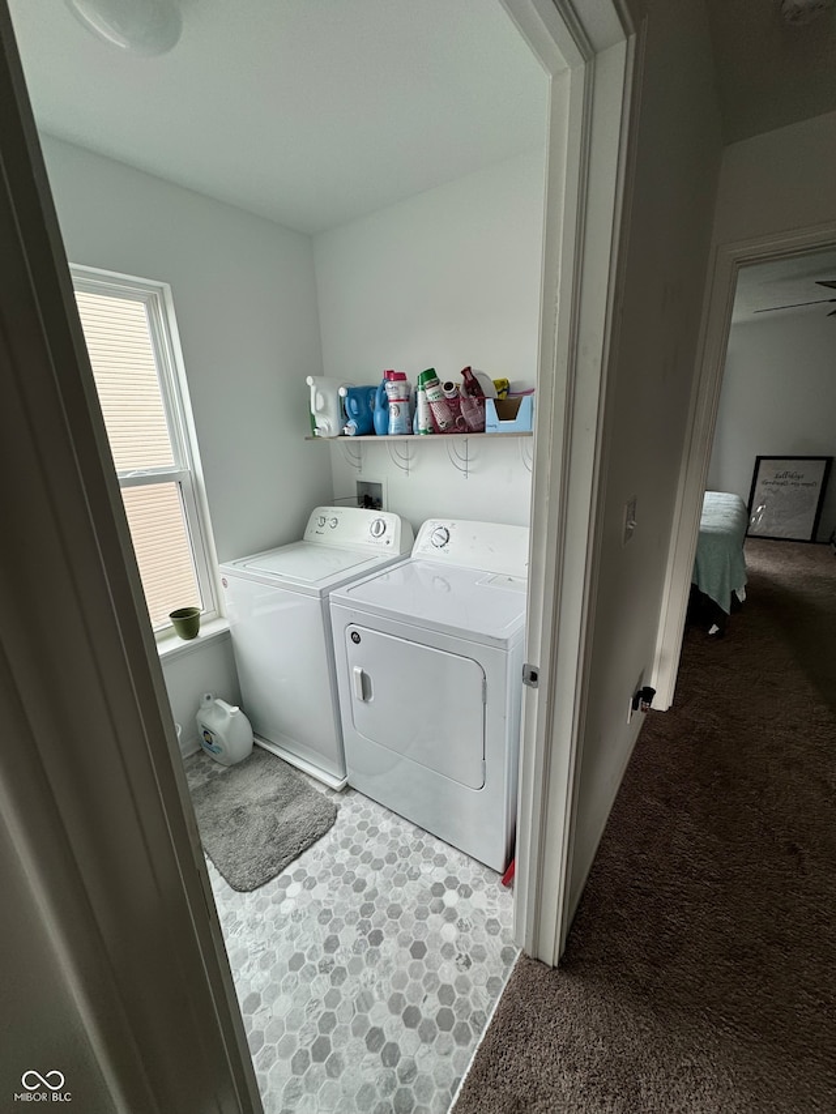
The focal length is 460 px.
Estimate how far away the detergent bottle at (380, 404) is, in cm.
216.6
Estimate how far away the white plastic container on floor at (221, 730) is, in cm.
219.3
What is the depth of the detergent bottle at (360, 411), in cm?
225.4
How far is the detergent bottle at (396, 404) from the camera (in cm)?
209.8
